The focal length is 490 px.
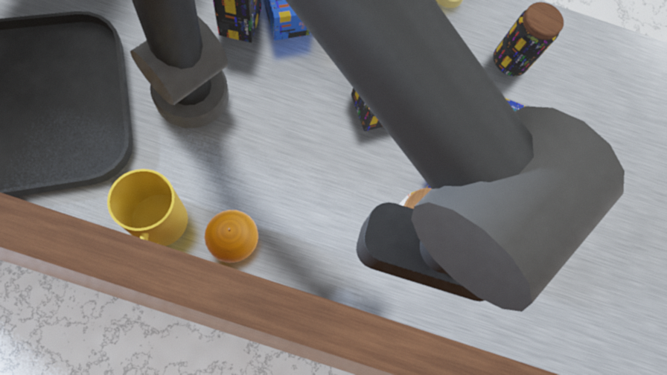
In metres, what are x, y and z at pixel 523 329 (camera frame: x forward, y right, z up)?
(0.779, 0.302, -0.225)

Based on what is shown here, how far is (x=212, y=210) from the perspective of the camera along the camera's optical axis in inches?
30.72

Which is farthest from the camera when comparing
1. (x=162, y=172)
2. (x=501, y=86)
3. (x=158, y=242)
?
(x=501, y=86)

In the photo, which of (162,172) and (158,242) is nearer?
(158,242)

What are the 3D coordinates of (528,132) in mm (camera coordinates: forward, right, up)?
(308, 123, 35)

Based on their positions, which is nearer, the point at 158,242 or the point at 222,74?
the point at 158,242

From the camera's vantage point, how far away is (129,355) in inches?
49.63

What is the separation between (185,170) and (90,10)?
0.348 metres

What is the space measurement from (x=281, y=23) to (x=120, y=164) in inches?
14.04

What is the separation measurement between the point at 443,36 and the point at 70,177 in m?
0.680

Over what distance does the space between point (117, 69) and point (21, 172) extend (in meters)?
0.224

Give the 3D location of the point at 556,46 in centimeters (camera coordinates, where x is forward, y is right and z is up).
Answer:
(96.2, 43.7, 27.6)

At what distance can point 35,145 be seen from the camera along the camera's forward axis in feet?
2.547

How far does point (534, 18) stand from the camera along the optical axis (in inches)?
32.01

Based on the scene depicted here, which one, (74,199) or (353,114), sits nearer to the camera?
(74,199)

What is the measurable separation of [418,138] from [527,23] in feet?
2.058

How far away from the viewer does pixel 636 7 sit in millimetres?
1833

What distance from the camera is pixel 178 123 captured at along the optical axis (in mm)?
800

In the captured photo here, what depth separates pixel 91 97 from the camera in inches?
31.99

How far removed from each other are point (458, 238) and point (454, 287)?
0.184 m

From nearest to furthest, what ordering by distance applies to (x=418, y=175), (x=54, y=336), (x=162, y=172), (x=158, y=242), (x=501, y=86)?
(x=158, y=242) → (x=162, y=172) → (x=418, y=175) → (x=501, y=86) → (x=54, y=336)

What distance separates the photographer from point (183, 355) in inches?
50.22

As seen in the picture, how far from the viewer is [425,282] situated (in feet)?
1.615
